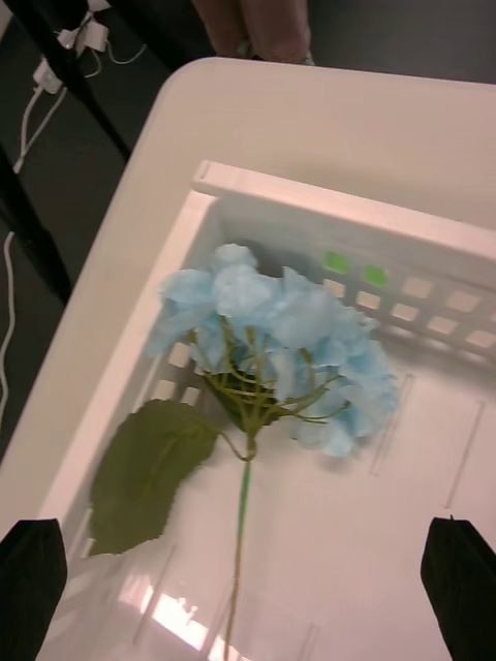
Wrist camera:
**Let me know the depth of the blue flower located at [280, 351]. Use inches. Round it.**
~8 inches

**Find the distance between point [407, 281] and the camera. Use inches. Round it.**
~9 inches

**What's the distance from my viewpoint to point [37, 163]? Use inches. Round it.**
~58 inches

